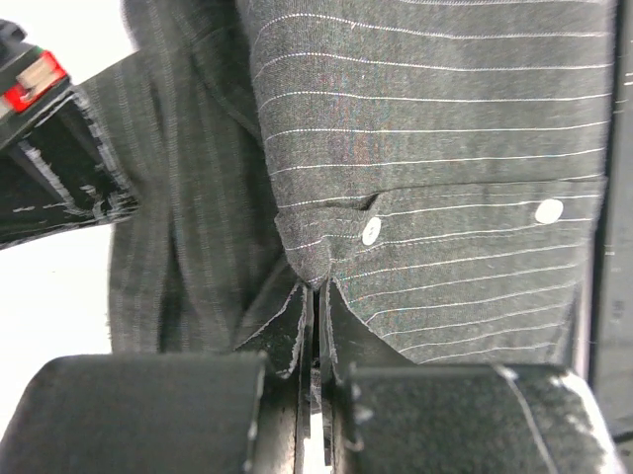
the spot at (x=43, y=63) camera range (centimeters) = 10
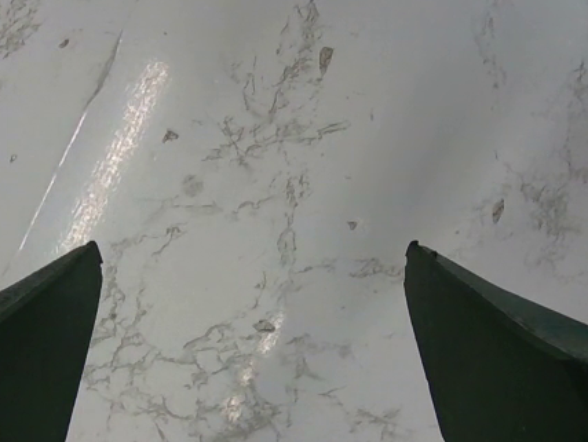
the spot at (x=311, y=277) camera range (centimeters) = 32
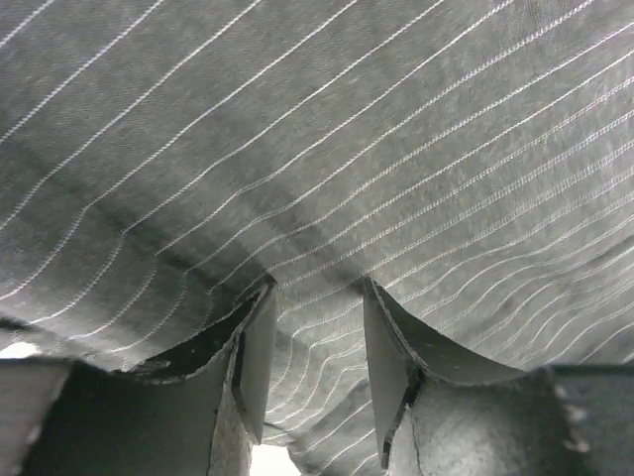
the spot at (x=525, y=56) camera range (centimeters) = 11
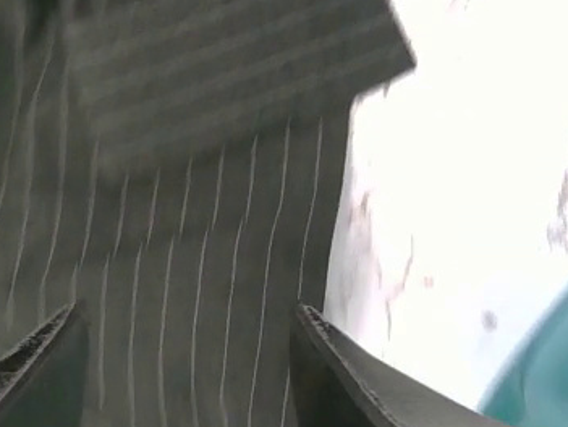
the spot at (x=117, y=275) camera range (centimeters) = 24
